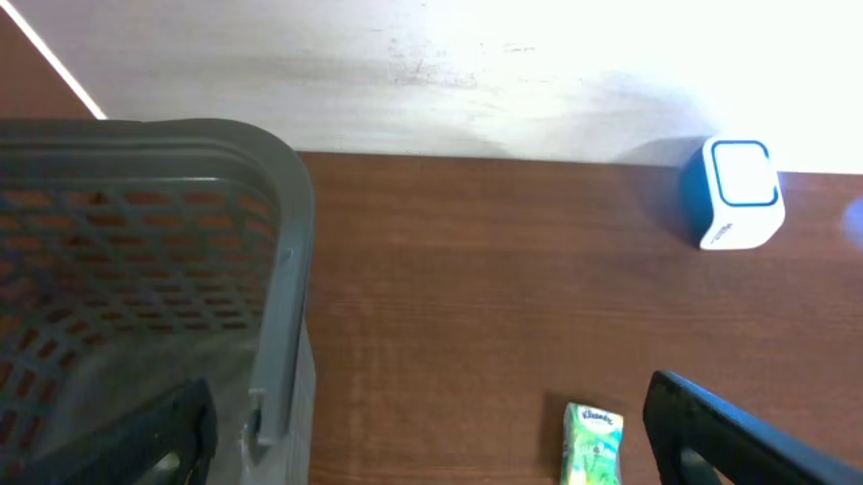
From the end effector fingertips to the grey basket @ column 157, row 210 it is 261 millimeters.
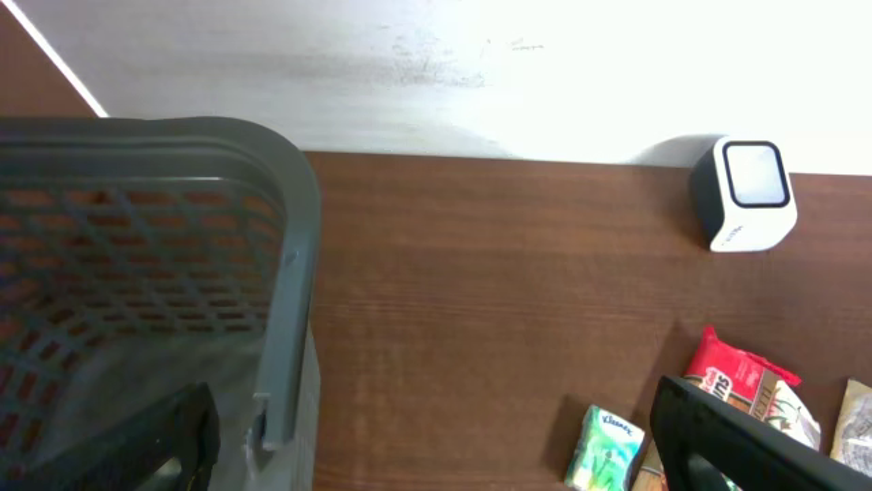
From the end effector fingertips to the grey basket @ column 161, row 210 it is 262 millimeters.
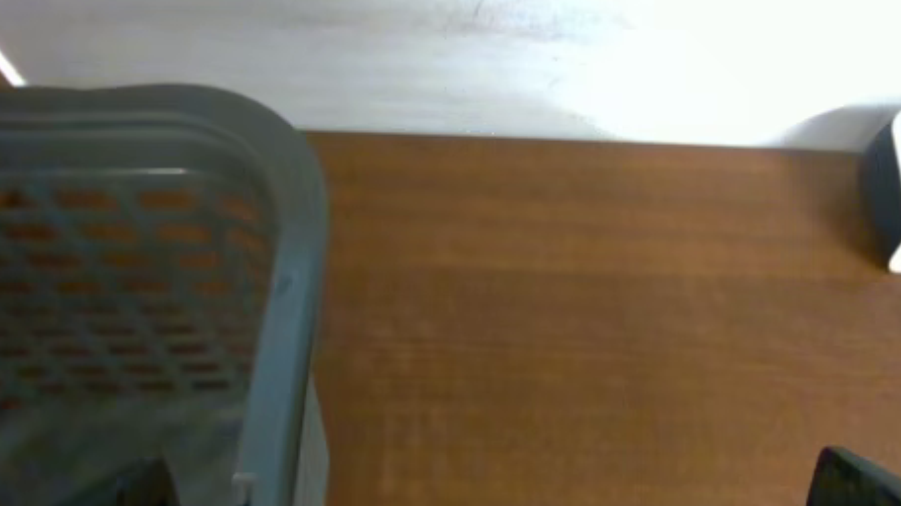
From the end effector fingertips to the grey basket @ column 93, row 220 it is 267 millimeters.
